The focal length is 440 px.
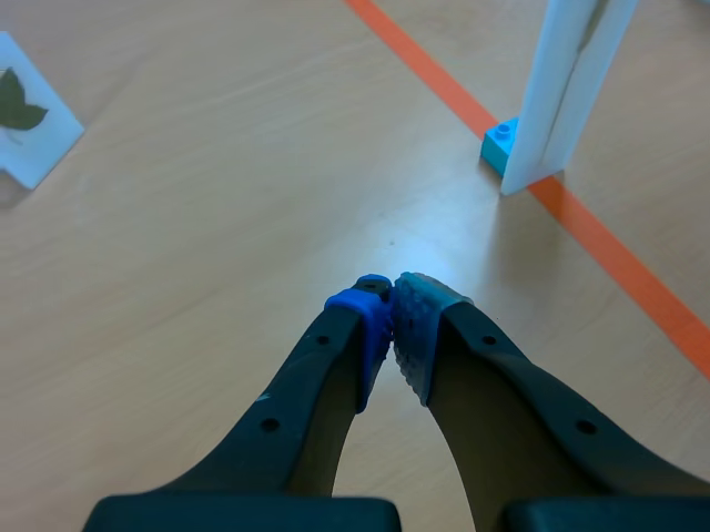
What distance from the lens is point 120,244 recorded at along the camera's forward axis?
27.2cm

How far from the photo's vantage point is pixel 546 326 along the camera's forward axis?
0.742ft

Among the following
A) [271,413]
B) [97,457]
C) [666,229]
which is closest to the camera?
[271,413]

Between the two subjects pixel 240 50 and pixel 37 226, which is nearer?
pixel 37 226

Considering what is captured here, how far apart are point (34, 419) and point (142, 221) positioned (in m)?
0.126

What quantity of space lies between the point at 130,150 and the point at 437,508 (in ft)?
0.984

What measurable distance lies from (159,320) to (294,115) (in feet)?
0.547

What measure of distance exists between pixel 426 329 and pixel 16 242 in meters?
0.301

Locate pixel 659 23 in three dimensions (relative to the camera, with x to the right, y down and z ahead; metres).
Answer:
(0.228, -0.190, 0.328)

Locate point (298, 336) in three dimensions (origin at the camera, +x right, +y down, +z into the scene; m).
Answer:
(-0.032, 0.034, 0.235)

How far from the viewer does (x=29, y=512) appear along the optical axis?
0.684 ft

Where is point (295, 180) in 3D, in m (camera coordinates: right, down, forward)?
(-0.041, -0.061, 0.282)

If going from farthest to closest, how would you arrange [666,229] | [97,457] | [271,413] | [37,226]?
[37,226]
[666,229]
[97,457]
[271,413]

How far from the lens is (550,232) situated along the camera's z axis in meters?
0.250

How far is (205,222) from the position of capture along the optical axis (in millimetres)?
273

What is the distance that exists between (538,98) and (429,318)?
0.154m

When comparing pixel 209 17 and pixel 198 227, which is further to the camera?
pixel 209 17

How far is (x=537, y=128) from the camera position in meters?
0.224

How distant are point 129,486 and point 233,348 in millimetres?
81

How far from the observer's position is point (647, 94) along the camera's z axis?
11.63 inches

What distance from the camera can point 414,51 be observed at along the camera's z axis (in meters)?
0.331

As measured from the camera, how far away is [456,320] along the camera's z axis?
9.5cm

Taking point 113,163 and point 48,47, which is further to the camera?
point 48,47
